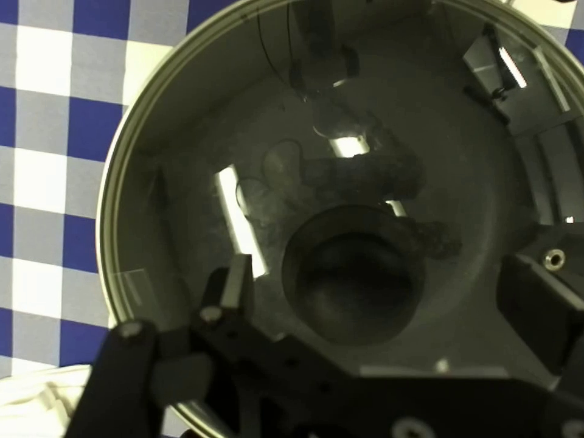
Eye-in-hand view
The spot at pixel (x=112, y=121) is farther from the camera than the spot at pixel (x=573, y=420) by 24.5 centimeters.
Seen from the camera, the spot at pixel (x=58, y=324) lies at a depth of 36.0 centimeters.
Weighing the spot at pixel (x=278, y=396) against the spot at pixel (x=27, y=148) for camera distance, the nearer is the spot at pixel (x=278, y=396).
